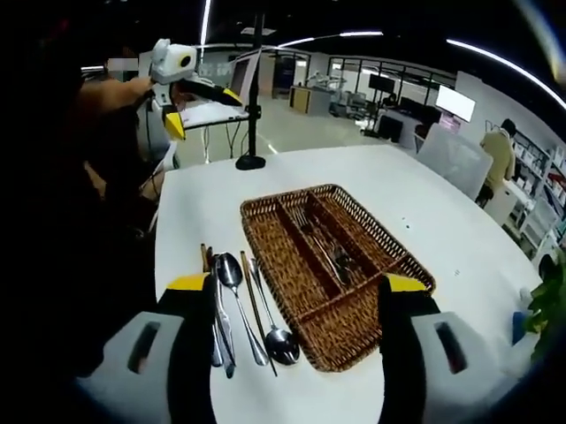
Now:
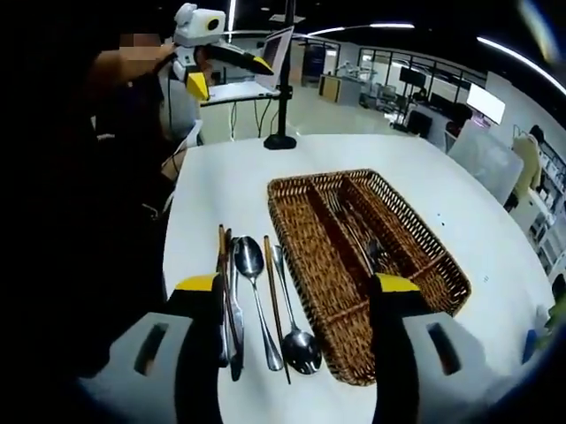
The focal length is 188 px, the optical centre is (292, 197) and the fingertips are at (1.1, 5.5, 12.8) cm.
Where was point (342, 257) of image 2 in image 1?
[310, 265]
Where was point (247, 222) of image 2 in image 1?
[224, 240]
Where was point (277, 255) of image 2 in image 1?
[253, 267]
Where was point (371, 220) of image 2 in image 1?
[336, 230]
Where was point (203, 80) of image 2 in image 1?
[179, 120]
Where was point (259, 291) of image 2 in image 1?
[240, 298]
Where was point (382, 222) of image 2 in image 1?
[344, 231]
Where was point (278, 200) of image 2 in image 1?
[250, 219]
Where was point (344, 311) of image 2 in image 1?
[313, 309]
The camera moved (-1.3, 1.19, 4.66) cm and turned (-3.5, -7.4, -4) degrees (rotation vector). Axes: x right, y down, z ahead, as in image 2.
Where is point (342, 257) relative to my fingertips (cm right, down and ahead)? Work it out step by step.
In image 1: (310, 265)
Lens distortion: too large to triangulate
Depth ~ 27.3 cm
Right of the camera ~ 7.8 cm
Down from the camera ~ 9.3 cm
Offset = (right, down, depth) - fingertips = (7.8, 9.3, 27.3) - (1.1, 5.5, 12.8) = (6.7, 3.8, 14.5) cm
Would closing now pinch that exact spot? no
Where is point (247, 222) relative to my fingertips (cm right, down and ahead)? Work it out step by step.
In image 1: (224, 240)
Lens distortion: small
Without the rotation = (224, 240) rotated by (3.5, 7.4, 4) degrees = (249, 223)
Disparity in x = 249 - 247 = 2 px, too small to triangulate
Depth ~ 32.7 cm
Right of the camera ~ -8.1 cm
Down from the camera ~ 4.4 cm
Offset = (right, down, depth) - fingertips = (-8.1, 4.4, 32.7) - (1.1, 5.5, 12.8) = (-9.2, -1.1, 19.9) cm
Would closing now pinch that exact spot? no
